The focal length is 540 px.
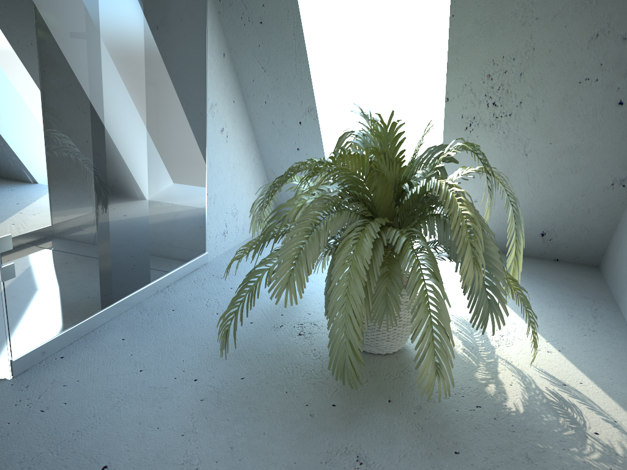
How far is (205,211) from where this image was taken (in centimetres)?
276

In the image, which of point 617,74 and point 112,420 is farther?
point 617,74

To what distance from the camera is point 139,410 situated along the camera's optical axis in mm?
1605

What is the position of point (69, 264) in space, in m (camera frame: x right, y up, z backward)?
(-0.85, -0.10, -1.89)

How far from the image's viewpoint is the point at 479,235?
1547 mm

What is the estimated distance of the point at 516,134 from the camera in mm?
2621

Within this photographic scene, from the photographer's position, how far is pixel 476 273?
153 cm

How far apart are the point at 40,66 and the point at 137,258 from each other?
0.87 meters

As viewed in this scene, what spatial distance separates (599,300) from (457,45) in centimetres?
143

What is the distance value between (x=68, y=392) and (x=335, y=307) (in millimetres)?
863

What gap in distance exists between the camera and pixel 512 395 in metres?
1.81

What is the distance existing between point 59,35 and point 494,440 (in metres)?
1.80

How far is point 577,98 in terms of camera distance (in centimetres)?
238

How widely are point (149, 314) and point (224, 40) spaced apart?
139cm

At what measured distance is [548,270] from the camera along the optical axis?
308cm

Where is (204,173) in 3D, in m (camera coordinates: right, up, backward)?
(-0.54, 0.30, -2.69)

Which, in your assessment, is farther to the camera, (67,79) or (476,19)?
(476,19)

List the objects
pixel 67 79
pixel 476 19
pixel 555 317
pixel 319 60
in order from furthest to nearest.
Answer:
pixel 319 60 → pixel 555 317 → pixel 476 19 → pixel 67 79

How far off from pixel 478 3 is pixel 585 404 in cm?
155

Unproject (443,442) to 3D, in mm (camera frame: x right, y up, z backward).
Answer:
(371, -593, -1548)

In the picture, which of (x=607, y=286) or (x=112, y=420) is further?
(x=607, y=286)

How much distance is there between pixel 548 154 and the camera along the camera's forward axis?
8.72 feet

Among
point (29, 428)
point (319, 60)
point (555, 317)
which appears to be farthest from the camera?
point (319, 60)
